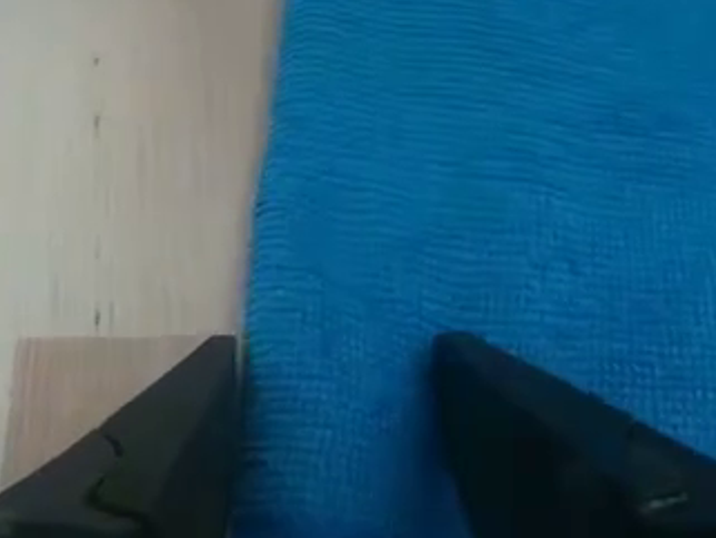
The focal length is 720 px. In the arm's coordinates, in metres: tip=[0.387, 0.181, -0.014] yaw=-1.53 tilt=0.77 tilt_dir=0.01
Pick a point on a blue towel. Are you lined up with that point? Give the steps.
Blue towel: at (621, 164)
Spot straight below the gripper: (334, 357)
Gap right in the picture: about 0.050 m
Gap up in the picture: about 0.034 m
Picture right, in the arm's axes = (cos(yaw), sin(yaw)) = (cos(-1.53), sin(-1.53)) = (0.041, -0.999)
Picture up, in the arm's axes = (-sin(yaw), cos(yaw)) = (0.999, 0.041)
Move = gap right * picture right + gap up * picture up = 0.050 * (0.041, -0.999) + 0.034 * (0.999, 0.041) = (0.036, -0.049) m
Target = tip + move = (0.387, 0.181) + (0.036, -0.049) = (0.423, 0.132) m
Distance to move = sqrt(0.036^2 + (-0.049)^2) = 0.061 m
Lined up (within 0.02 m)? 0.061 >= 0.02, so no
